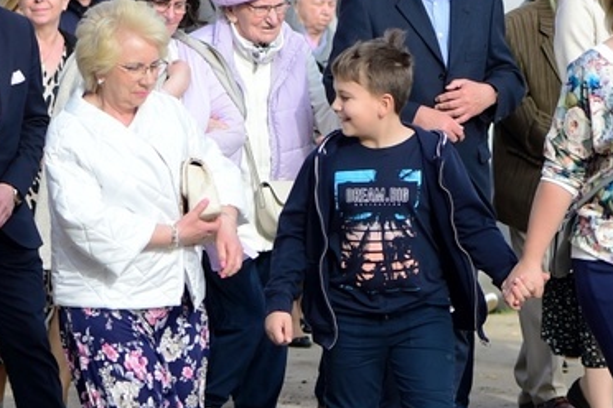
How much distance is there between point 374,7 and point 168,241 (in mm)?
3579

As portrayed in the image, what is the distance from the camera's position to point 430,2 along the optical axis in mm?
15599

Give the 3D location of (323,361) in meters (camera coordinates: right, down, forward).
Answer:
(0.06, 0.51, 13.42)

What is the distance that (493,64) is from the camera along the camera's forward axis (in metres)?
15.8

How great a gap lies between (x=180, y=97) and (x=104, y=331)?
3.24 m

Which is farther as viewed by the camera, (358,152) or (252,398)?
(252,398)

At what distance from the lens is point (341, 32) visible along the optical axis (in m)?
15.7

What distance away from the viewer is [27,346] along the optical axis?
13.4 metres

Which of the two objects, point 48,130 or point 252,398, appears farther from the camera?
point 252,398

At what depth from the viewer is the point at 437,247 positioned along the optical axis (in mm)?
12905

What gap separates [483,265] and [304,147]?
3.45 meters

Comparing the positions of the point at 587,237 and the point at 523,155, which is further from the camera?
the point at 523,155

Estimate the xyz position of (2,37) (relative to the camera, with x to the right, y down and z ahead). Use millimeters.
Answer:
(-984, -542, 13533)

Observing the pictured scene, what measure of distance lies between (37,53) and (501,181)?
3.74 m

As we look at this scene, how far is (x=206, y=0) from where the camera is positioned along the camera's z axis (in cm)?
1758

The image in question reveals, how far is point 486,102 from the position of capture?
1539 centimetres

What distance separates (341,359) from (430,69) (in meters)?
2.91

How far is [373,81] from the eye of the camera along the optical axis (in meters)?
12.6

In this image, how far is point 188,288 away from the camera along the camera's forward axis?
484 inches

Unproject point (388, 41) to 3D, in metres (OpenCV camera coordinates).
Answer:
(0.25, -0.50, 12.90)

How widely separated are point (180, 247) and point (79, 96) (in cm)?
58
